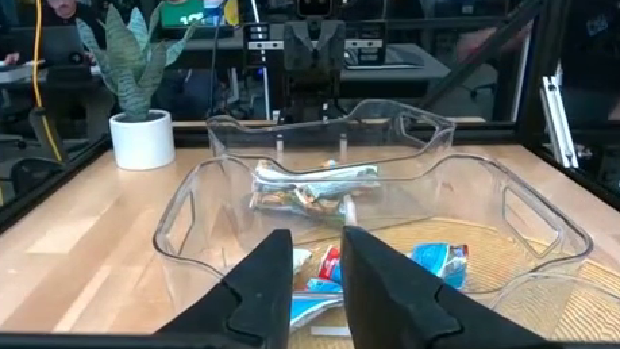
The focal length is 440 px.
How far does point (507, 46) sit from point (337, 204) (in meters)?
0.471

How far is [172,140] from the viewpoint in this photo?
2.304 feet

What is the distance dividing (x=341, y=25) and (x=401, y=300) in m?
0.524

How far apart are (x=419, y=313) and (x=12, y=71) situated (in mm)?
2424

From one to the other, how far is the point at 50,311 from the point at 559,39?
77.1 cm

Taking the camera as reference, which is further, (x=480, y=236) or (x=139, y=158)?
(x=139, y=158)

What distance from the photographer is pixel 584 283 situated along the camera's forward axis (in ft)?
1.310

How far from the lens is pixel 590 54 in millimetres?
954

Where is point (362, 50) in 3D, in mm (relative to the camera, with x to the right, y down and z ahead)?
(68, -164, 588)

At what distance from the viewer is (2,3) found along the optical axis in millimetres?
3120

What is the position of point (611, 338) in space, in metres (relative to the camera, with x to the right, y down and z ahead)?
(0.220, 0.121, 0.344)

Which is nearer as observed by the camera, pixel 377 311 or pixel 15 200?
pixel 377 311

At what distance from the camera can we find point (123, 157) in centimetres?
66.3

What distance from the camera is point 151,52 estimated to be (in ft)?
2.092

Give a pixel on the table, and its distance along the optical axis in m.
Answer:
(134,214), 0.524 m

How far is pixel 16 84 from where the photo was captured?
1.897 m

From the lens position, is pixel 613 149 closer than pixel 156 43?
No

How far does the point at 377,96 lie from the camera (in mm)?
1058
